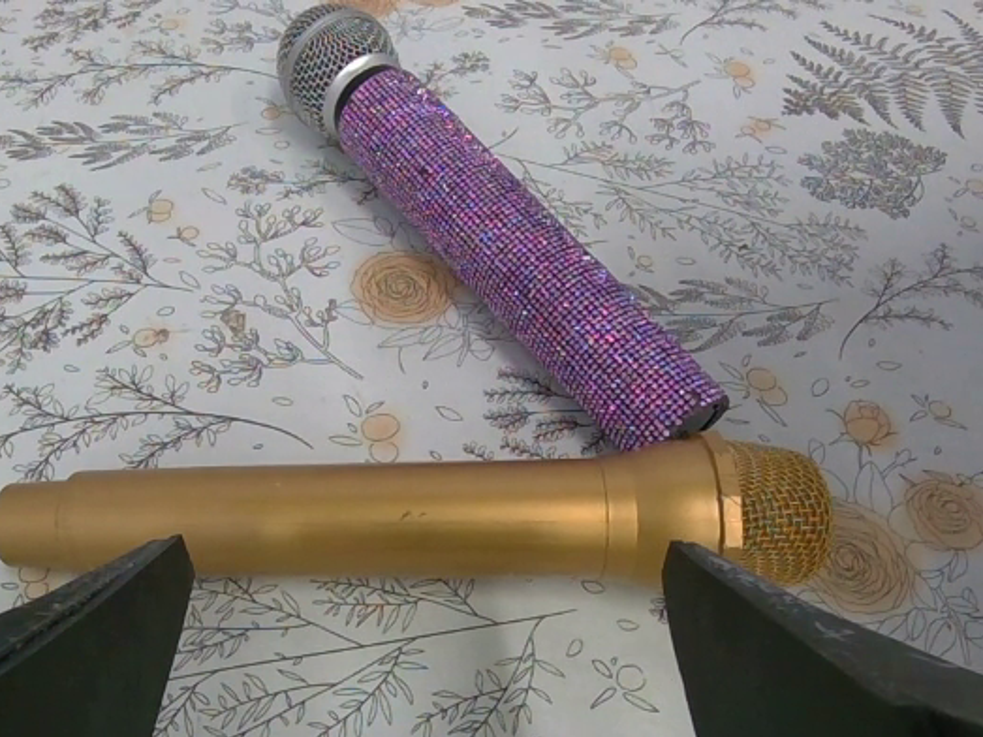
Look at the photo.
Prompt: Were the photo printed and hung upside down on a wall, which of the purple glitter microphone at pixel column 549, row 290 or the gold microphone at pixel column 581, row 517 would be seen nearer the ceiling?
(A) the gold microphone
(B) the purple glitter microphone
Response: A

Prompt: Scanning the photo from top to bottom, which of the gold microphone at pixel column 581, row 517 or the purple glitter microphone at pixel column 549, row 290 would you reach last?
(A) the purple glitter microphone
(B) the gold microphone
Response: B

